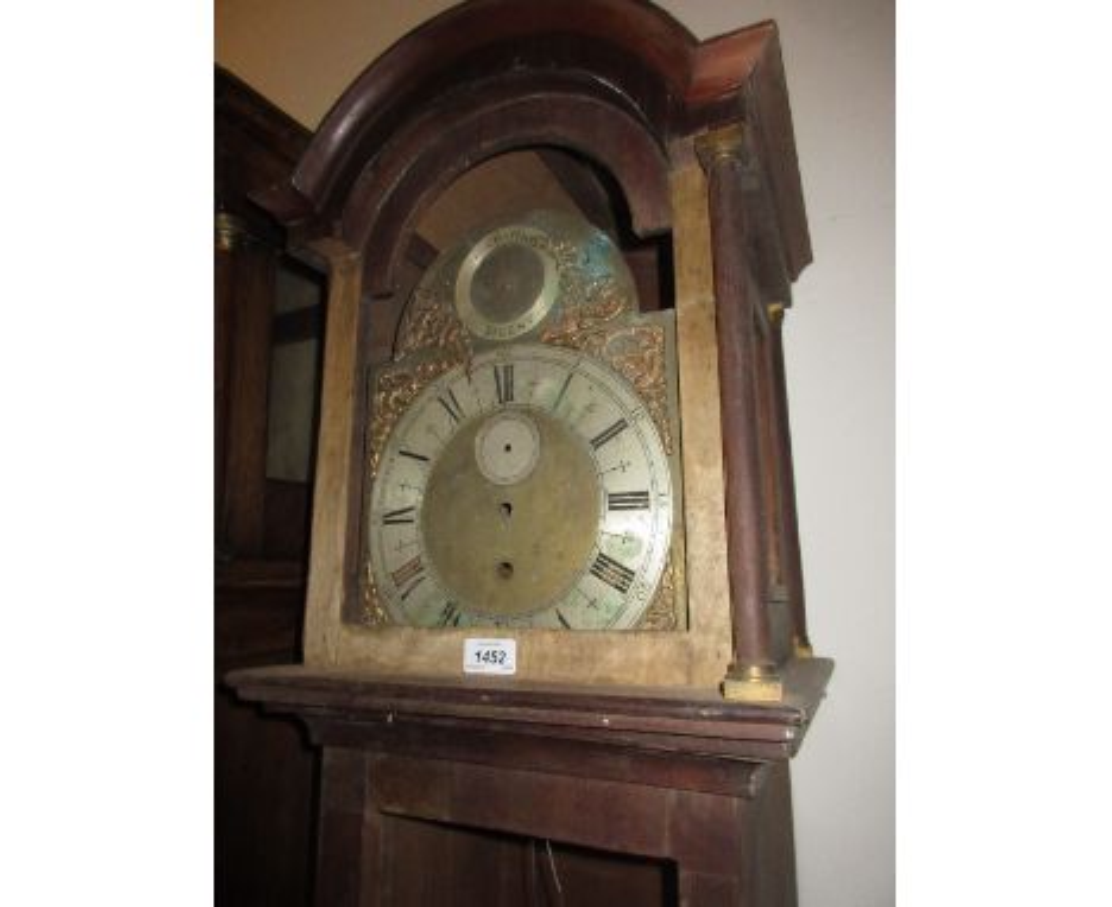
- Is the gap between the camera and the spot at pixel (861, 269) smaller than 1.6 m? Answer yes or no.
= yes
- Which is the far one, the clock hood column at (740, 416) or the dial centre at (512, 514)?
= dial centre
- Report the point-to-point distance between the dial centre at (512, 514) and the wooden moulding at (547, 720). Measure in meters. Roughly is fine. Digits only.
= 0.21
- How far into the scene is the wooden moulding at (547, 720), counting from the camera, in meters? Roughly is fine. Digits only.
= 0.74
- How far away from the viewer does the spot at pixel (618, 718) sit, in meters? Roughly is fine. Digits only.
= 0.71
- Depth to the clock dial at (521, 497), please. Measure in meters. Roughly is fine. Digits only.
= 0.88
